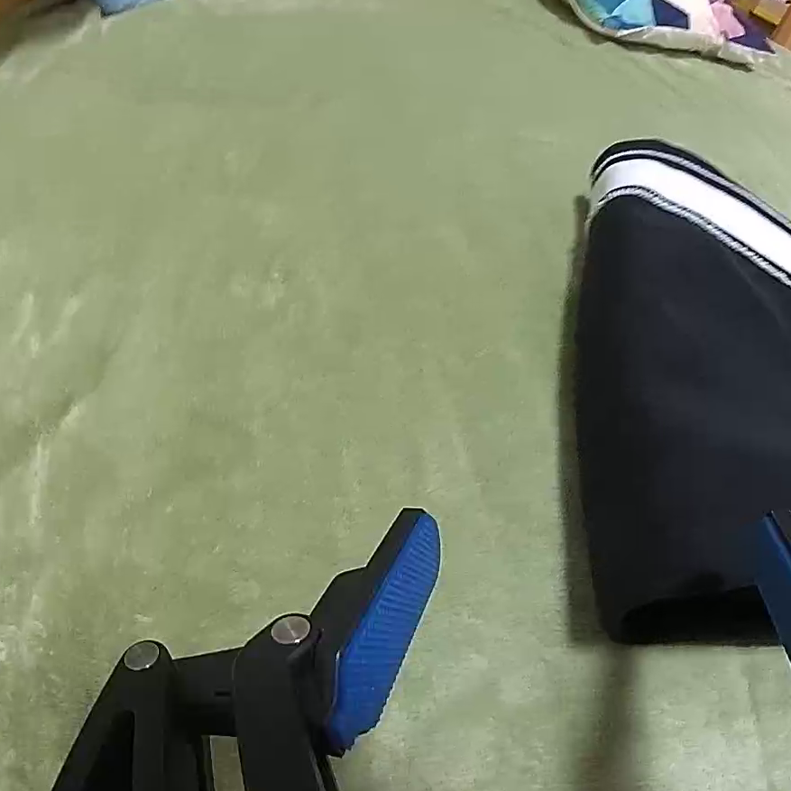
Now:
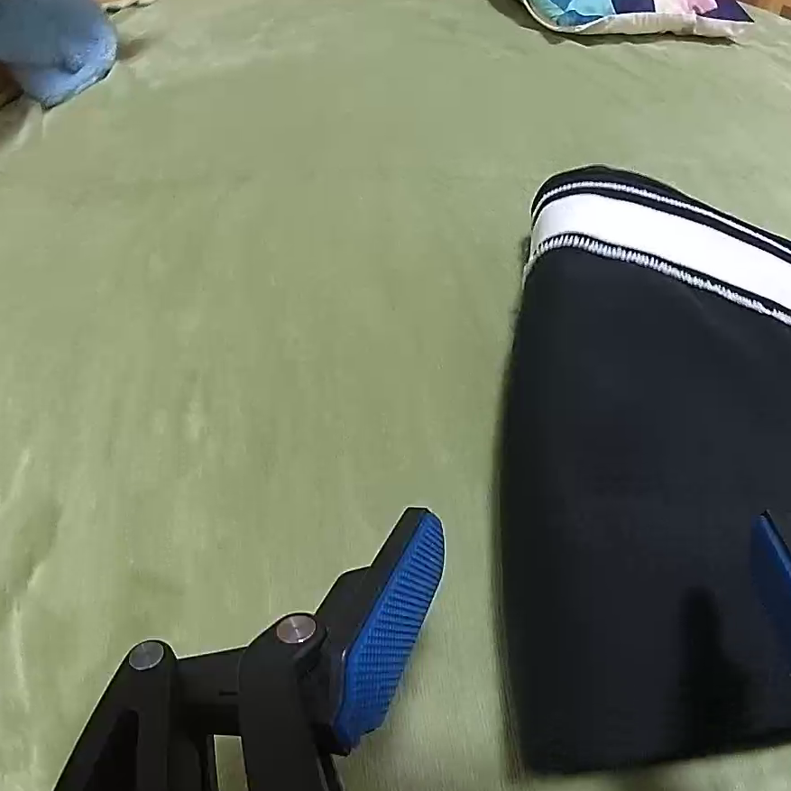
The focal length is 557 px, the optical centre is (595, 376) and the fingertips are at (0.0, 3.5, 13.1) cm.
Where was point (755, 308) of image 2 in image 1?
[780, 278]
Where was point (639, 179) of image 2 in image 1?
[690, 157]
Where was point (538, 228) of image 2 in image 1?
[601, 184]
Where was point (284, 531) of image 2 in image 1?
[365, 397]
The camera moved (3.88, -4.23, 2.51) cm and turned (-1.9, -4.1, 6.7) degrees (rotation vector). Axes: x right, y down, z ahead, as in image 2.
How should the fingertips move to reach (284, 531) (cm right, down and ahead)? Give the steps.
In image 1: (365, 397)
Lens distortion: too large to triangulate
Depth ≈ 15.9 cm
Right of the camera ≈ -10.3 cm
Down from the camera ≈ 5.1 cm
Offset = (right, down, depth) − fingertips = (-10.3, 5.1, 15.9) − (0.0, 3.5, 13.1) = (-10.3, 1.6, 2.8) cm
Between the fingers? no
